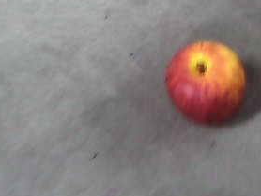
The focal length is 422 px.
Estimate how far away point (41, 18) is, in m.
0.554
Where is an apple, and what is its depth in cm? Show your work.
Position in the image: (204, 82)
Edge pixels: (206, 40), (206, 124)
Size in pixels = 124 - 40 = 84 px
Real size: about 7.6 cm
Distance from the camera = focal length * real size / size in pixels = 422 * 7.6 / 84 = 38.2 cm
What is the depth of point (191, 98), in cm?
36.9
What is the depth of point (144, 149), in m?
0.419
